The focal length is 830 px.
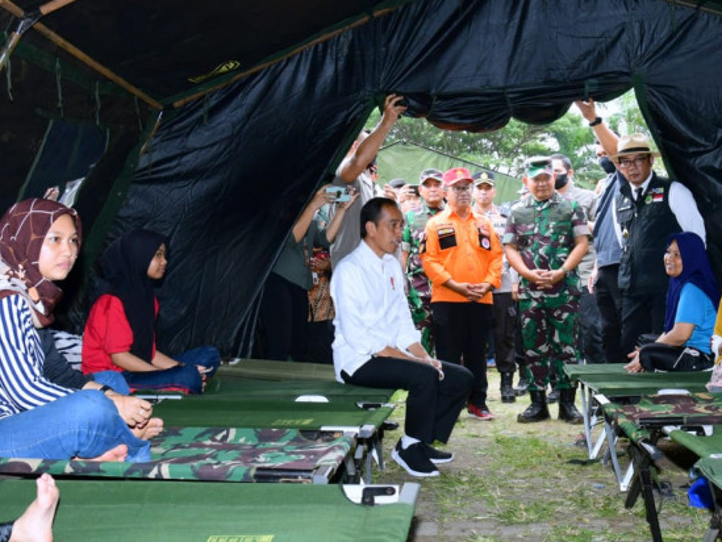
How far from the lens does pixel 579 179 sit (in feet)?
51.0

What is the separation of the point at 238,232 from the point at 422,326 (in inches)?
95.7

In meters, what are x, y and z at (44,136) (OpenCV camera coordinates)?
(-1.39, -0.59, 3.78)

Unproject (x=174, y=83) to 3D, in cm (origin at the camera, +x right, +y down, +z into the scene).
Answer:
(-102, -103, 465)

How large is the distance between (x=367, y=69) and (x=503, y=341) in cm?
251

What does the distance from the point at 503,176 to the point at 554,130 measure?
20.9 ft

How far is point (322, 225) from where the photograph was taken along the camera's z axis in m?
5.51

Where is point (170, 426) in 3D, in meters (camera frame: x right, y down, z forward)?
(-0.75, 0.62, 3.37)

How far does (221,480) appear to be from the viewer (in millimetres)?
2506

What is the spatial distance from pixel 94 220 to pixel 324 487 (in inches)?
115

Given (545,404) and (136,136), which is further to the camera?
(545,404)

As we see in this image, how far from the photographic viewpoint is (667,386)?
13.3 feet

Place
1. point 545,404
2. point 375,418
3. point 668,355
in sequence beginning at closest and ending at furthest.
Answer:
point 375,418 < point 668,355 < point 545,404

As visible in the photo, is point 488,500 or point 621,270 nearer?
point 488,500

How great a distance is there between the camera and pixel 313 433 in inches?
124

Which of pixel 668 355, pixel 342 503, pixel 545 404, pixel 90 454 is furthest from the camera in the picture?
pixel 545 404

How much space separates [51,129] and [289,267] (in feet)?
6.22

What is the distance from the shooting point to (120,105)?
437cm

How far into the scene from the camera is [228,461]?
2771mm

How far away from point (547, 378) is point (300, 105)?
2.45 meters

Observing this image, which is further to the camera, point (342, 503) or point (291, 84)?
point (291, 84)

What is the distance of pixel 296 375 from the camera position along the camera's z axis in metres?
4.88

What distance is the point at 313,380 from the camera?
471cm
